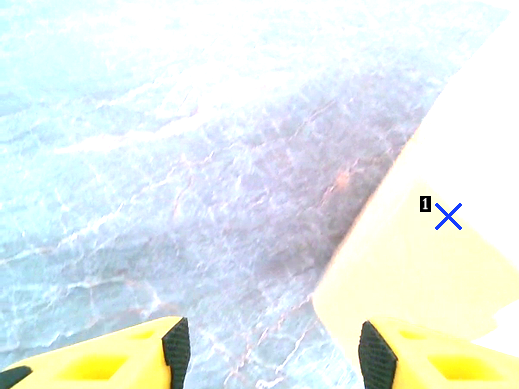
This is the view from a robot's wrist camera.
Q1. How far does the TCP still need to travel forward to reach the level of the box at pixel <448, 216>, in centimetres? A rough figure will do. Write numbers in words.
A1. Two centimetres

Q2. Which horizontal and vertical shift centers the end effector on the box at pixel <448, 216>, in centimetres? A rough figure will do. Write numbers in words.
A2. Right five centimetres, then up three centimetres

